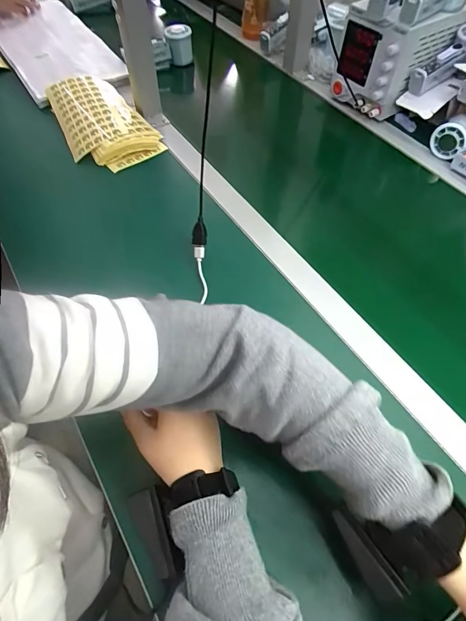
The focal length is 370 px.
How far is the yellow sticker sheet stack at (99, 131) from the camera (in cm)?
66.8
